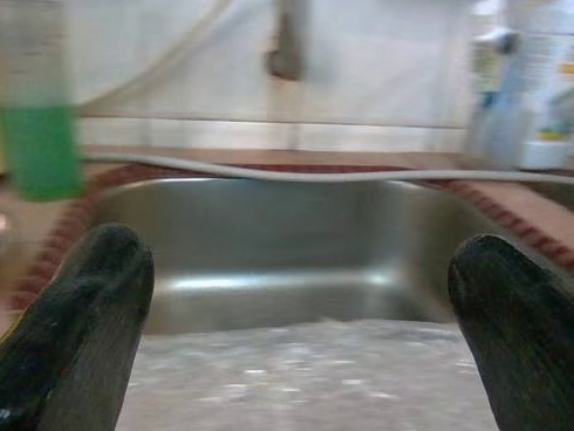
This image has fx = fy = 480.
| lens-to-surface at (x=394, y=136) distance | 64 centimeters |
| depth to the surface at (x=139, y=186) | 49 centimeters |
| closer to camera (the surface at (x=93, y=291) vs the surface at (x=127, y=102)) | The surface at (x=93, y=291) |
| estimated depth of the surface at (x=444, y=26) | 60 centimeters |
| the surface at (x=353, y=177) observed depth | 55 centimeters |
